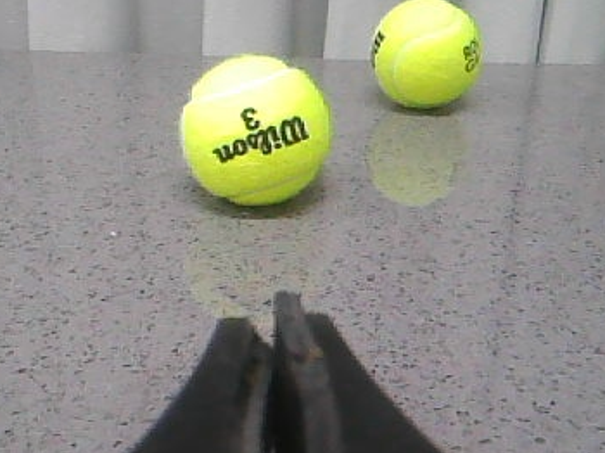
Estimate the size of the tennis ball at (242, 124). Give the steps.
Real span ~ 6.8 cm
Edges: (189, 100), (322, 162)
Apparent span = sqrt((322 - 189)**2 + (162 - 100)**2) = 147 px
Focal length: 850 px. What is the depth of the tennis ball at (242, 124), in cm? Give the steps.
Depth = focal length * real span / apparent span = 850 * 6.8 / 147 = 39.3 cm
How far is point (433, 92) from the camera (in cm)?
52.6
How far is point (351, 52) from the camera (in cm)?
67.2
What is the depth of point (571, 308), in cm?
31.9
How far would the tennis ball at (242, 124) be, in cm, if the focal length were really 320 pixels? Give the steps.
Depth = focal length * real span / apparent span = 320 * 6.8 / 147 = 14.8 cm
